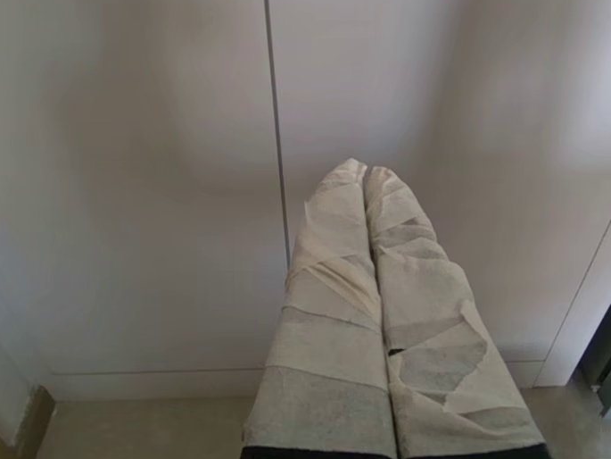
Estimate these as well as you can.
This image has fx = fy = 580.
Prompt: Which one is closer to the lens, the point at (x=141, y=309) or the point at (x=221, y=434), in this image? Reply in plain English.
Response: Looks like the point at (x=141, y=309).

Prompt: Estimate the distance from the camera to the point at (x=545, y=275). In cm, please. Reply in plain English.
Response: About 89.5 centimeters.

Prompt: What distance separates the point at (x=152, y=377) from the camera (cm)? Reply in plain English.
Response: Around 107.0 centimeters.

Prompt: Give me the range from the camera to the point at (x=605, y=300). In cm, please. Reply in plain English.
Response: Looks like 94.7 centimeters.

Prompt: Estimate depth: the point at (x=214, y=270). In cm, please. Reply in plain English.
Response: I'd estimate 85.8 centimeters.

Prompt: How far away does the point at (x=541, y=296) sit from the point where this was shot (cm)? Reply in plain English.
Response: I'd estimate 93.3 centimeters.

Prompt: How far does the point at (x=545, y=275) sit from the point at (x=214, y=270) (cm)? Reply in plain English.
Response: I'd say 50.2 centimeters.

